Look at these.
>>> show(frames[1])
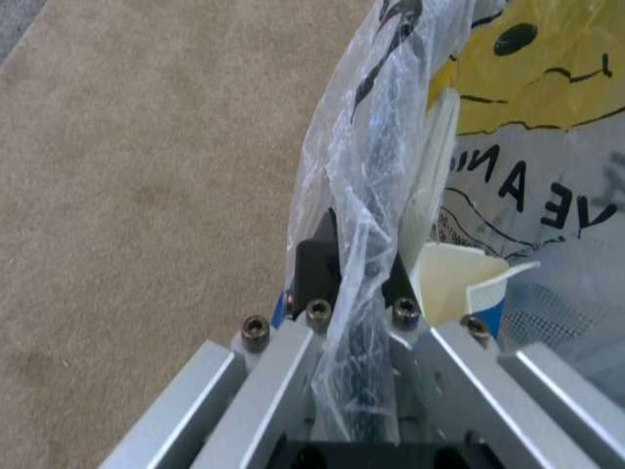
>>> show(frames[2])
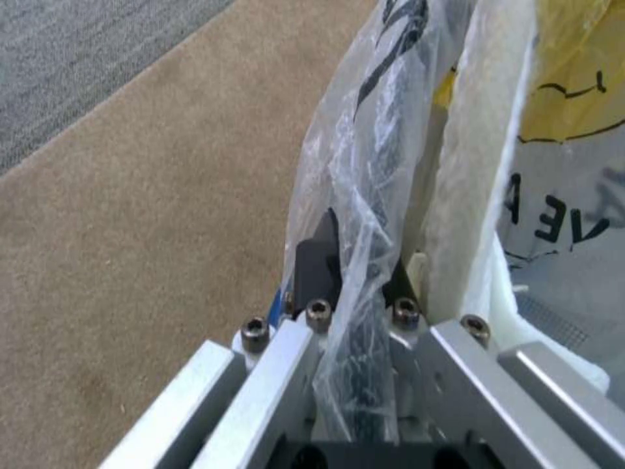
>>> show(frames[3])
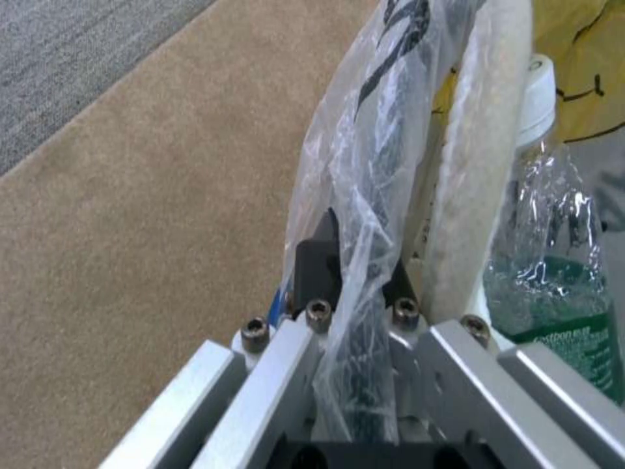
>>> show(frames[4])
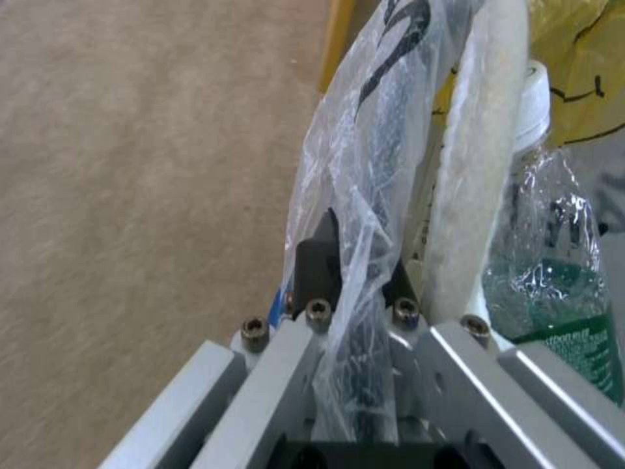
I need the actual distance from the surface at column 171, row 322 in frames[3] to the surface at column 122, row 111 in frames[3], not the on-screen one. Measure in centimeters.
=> 26.2
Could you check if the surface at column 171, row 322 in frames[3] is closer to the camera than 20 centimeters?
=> no
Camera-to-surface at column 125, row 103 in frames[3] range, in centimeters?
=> 47.7
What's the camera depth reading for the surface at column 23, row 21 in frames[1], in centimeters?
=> 53.3
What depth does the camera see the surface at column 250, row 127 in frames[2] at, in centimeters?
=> 50.1
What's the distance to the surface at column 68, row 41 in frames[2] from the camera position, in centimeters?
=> 48.5
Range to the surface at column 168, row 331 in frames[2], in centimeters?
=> 36.1
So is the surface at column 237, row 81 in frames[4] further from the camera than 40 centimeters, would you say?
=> yes
